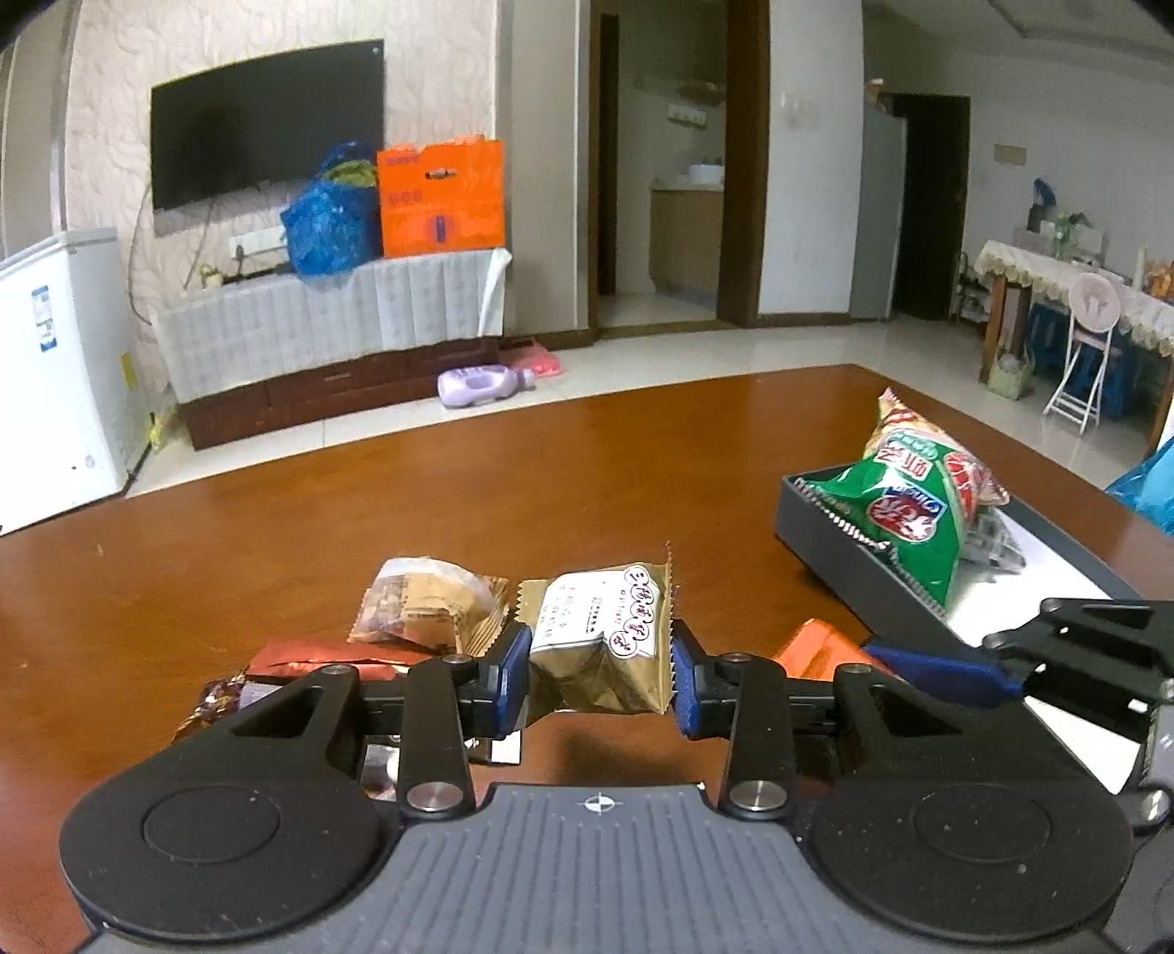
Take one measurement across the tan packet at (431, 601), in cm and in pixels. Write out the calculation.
Actual size: about 4.3 cm
Edge pixels: (425, 648), (437, 559)
Apparent size = sqrt((437 - 425)^2 + (648 - 559)^2) = 90 px
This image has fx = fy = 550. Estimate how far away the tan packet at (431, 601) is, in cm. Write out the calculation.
Distance from the camera = focal length * actual size / apparent size = 550 * 4.3 / 90 = 26.3 cm
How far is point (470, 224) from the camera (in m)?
1.615
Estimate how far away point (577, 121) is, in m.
1.908
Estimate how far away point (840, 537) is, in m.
0.290
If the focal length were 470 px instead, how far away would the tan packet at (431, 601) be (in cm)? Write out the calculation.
Distance from the camera = focal length * actual size / apparent size = 470 * 4.3 / 90 = 22.5 cm
